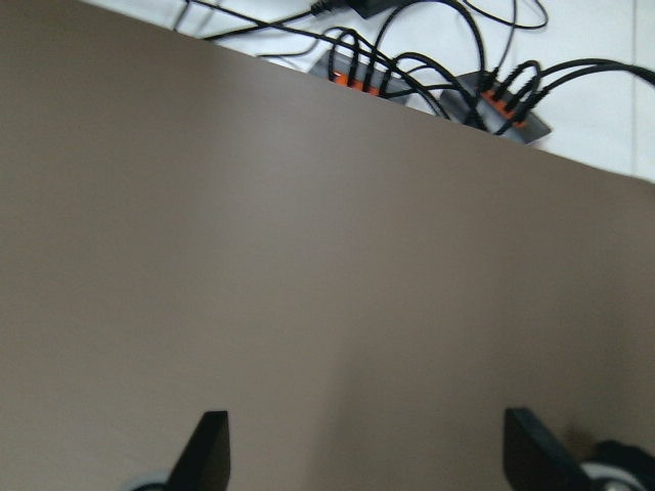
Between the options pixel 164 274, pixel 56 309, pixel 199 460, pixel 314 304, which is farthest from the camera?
pixel 314 304

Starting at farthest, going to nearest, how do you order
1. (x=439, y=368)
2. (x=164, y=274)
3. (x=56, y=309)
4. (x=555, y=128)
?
1. (x=555, y=128)
2. (x=439, y=368)
3. (x=164, y=274)
4. (x=56, y=309)

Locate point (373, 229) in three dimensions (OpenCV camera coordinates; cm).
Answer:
(2.6, -1.1, 27.6)

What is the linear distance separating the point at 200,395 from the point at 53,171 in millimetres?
118

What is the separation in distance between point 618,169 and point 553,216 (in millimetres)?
211

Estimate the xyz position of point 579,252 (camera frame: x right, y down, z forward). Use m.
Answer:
(0.175, 0.003, 0.331)

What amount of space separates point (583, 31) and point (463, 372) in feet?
1.504

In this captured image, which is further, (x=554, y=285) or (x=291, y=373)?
(x=554, y=285)

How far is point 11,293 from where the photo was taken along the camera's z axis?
0.624 feet

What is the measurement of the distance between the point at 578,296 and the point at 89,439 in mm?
297

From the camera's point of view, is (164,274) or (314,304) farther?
(314,304)

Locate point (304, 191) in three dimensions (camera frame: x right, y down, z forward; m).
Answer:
(-0.013, -0.031, 0.261)

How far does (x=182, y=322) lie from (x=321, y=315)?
7.0cm

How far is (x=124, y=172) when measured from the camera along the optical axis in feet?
0.727

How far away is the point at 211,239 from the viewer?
0.760 ft

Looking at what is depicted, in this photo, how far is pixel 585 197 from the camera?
0.347 m

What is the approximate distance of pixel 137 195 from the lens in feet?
0.727

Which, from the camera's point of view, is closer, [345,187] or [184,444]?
[184,444]

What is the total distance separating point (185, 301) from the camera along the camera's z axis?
0.219 meters

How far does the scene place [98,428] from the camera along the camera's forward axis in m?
0.192

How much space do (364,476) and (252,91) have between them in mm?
210

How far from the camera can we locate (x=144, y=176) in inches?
8.88

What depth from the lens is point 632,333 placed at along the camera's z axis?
1.060ft
